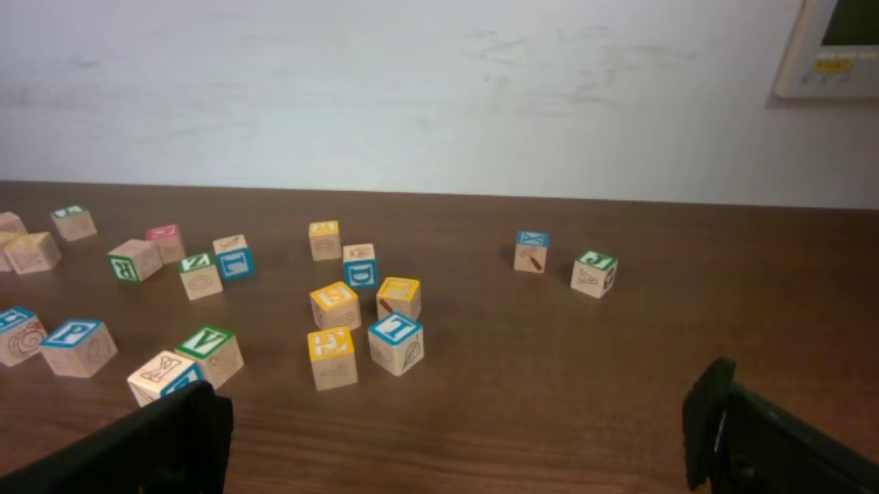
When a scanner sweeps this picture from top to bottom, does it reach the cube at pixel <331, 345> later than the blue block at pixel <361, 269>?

yes

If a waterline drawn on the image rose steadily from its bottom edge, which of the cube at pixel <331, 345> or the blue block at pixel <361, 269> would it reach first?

the cube

